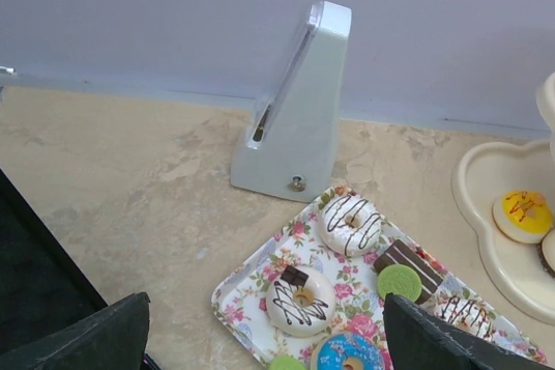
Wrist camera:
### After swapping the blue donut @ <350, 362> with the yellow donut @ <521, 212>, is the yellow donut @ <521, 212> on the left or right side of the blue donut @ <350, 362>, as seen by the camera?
Left.

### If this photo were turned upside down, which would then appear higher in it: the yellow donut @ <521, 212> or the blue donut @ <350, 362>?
The blue donut.

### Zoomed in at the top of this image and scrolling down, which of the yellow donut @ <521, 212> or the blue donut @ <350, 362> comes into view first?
The yellow donut.

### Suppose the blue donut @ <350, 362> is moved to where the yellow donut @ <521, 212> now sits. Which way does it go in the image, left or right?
Right.

